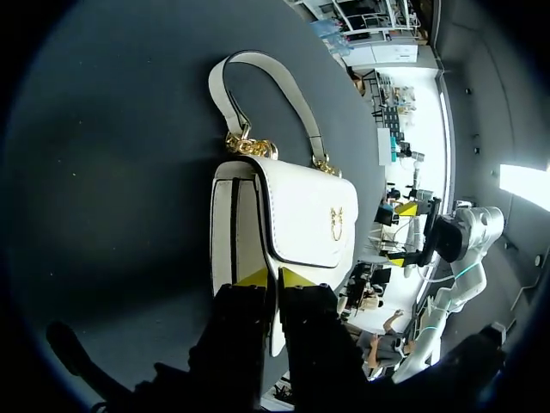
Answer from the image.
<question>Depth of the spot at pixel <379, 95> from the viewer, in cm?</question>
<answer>364.2 cm</answer>
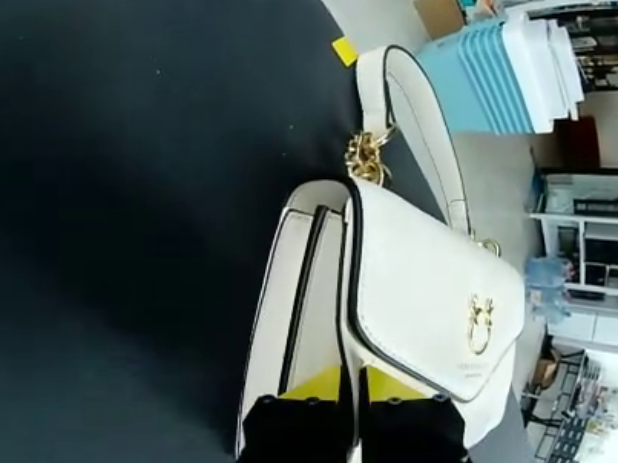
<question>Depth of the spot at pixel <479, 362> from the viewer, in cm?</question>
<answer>15.2 cm</answer>
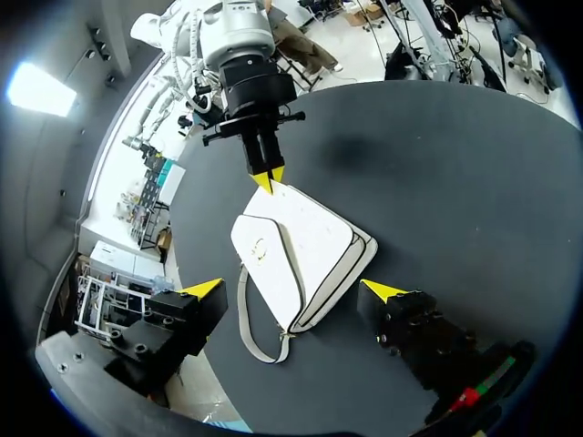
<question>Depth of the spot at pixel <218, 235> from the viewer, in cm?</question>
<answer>48.0 cm</answer>
